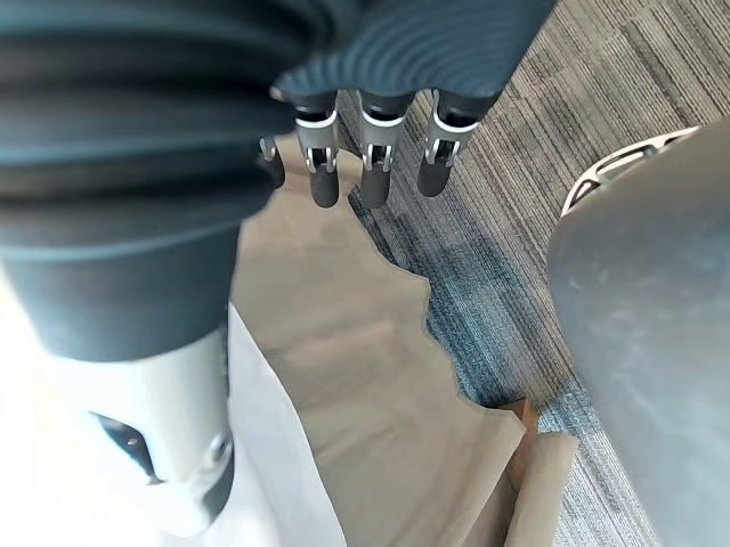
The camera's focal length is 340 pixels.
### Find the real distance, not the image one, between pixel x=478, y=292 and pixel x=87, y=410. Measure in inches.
Looks like 23.5 in.

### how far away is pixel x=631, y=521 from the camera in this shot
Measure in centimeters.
Close to 57.1 cm.

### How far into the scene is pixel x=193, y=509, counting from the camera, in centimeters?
Roughly 7.6 cm.

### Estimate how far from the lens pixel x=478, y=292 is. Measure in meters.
Roughly 0.600 m from the viewpoint.

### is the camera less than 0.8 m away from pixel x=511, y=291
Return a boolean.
true

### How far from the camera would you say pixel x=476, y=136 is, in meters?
The depth is 0.571 m.

